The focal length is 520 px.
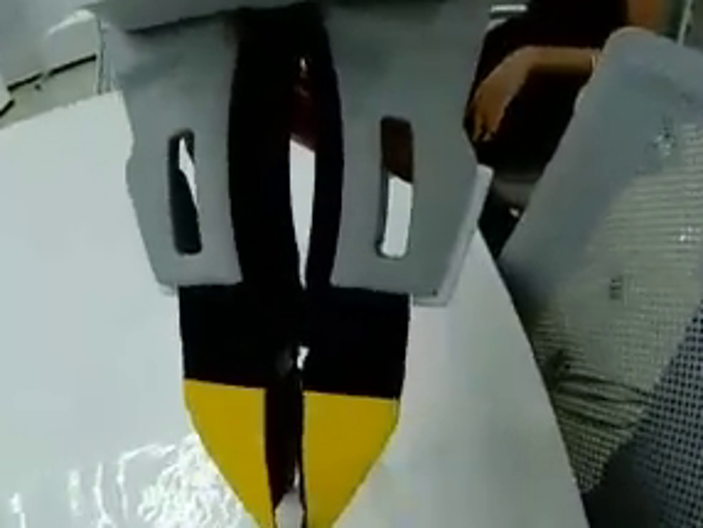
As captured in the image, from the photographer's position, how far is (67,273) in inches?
14.43

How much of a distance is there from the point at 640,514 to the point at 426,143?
8.22 inches

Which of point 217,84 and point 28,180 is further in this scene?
point 28,180

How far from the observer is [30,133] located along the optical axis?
66.1 cm

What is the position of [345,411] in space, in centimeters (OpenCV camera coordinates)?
(-0.1, 3.2, 11.2)

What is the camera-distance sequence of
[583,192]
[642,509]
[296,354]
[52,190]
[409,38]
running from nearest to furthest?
[409,38] → [296,354] → [642,509] → [583,192] → [52,190]

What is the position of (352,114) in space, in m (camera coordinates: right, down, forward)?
(0.001, -0.030, 0.102)

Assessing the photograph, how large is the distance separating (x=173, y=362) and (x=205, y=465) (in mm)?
76

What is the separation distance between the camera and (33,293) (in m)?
0.353

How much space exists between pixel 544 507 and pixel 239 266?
0.583 feet

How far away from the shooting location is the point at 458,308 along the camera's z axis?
0.299 m

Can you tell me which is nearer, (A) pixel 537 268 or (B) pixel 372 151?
(B) pixel 372 151

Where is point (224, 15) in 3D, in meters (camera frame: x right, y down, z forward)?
(-0.025, -0.054, 0.101)

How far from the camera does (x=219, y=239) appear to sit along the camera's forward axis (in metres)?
0.111

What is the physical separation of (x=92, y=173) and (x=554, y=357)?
0.475m

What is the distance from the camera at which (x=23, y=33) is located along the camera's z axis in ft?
12.183

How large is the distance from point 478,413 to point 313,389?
0.510ft

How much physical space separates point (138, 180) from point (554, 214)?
25.0cm

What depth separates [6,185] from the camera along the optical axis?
0.528 metres

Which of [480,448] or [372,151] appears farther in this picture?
[480,448]

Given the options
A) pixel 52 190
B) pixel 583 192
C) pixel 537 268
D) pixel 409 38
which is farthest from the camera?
pixel 52 190

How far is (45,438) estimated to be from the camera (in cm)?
24.6

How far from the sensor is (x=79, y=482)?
0.737 ft
